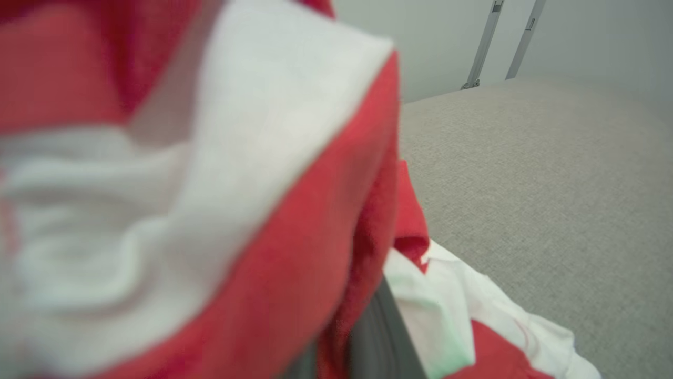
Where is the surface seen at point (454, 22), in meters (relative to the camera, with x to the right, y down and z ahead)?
(0.383, -0.528, 0.799)

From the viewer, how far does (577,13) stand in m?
0.702

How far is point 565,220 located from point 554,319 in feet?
0.357

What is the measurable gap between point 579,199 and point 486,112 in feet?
0.712

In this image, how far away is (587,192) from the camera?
0.257m

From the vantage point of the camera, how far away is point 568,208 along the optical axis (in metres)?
0.239

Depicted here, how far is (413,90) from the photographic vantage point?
2.885 feet

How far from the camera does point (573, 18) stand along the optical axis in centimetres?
71.4

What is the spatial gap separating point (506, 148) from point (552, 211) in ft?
0.365

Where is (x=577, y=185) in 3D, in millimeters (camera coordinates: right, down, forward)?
(264, -3, 266)

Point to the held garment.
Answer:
(210, 184)

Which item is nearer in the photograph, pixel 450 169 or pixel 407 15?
pixel 450 169

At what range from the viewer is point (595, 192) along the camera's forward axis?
0.846ft

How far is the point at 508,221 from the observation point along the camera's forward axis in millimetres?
225

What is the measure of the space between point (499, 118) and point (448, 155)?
164 millimetres

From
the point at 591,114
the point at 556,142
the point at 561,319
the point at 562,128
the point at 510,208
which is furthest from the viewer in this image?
the point at 591,114

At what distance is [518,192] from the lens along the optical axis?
0.255 meters

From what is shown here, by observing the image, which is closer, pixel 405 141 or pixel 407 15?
pixel 405 141
